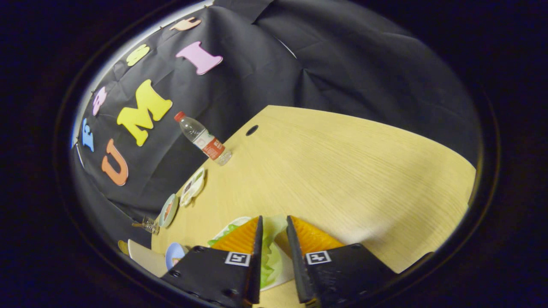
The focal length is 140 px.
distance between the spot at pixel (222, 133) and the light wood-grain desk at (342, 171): 69.6 centimeters
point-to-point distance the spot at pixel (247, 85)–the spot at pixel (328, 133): 64.1 centimeters
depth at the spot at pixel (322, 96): 77.6 centimeters
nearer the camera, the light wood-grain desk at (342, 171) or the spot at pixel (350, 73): The light wood-grain desk at (342, 171)
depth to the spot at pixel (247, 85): 66.0 centimeters
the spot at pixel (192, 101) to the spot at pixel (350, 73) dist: 80.9 centimeters
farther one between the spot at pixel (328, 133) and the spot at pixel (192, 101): The spot at pixel (192, 101)
